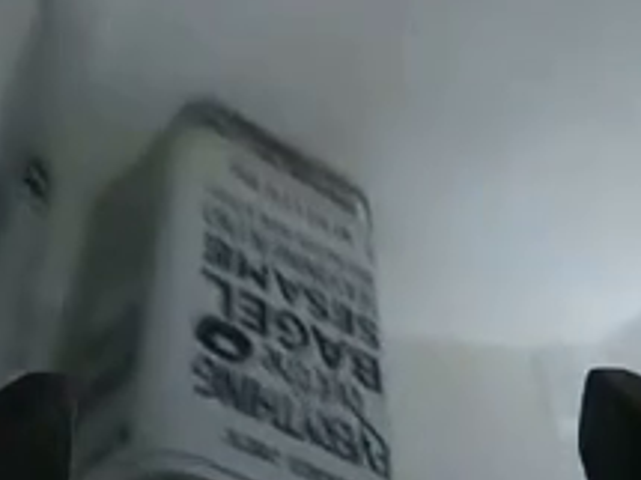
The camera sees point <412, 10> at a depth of 0.162 m.
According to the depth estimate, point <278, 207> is 0.160 m from the camera.
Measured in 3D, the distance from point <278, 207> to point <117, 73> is 0.038 m.
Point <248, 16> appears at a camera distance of 0.162 m.
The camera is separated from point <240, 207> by 0.153 m.
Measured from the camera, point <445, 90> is 0.174 m away.
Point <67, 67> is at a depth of 0.166 m.
